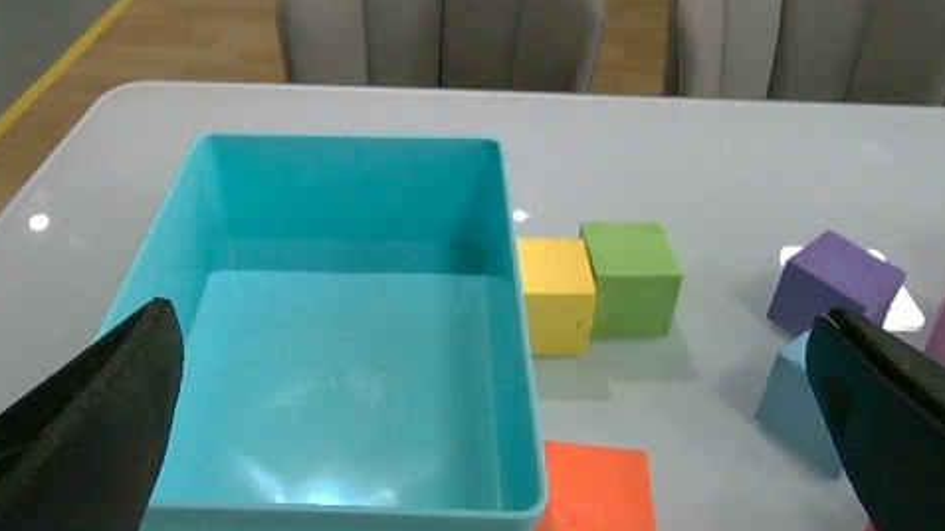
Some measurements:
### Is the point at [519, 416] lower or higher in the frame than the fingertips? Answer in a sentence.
The point at [519, 416] is lower in the frame.

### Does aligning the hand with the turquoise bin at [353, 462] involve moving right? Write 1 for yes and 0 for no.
0

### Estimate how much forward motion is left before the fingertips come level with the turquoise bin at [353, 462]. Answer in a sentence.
To be level with the turquoise bin at [353, 462], the gripper must still advance 10.0 in.

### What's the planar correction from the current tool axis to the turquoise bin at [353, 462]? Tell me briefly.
Move 1.9 in left and 13.2 in down.

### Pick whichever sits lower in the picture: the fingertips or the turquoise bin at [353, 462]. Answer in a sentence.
The turquoise bin at [353, 462] is lower in the picture.

